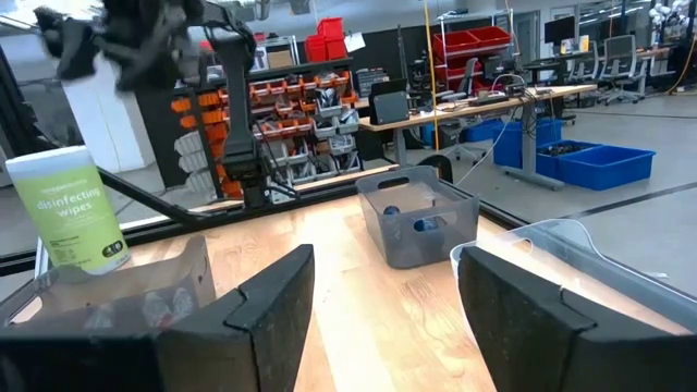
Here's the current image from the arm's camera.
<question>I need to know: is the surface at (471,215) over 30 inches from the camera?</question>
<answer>No.</answer>
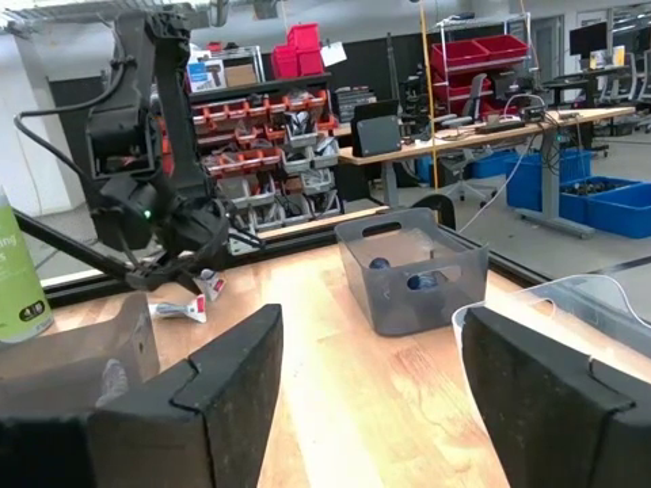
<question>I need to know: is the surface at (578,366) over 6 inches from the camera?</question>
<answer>No.</answer>
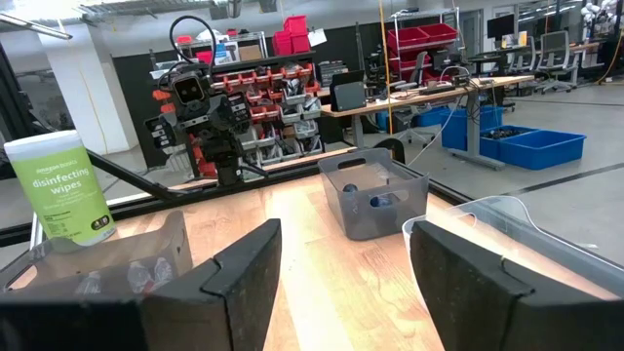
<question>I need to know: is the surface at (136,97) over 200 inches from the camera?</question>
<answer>No.</answer>
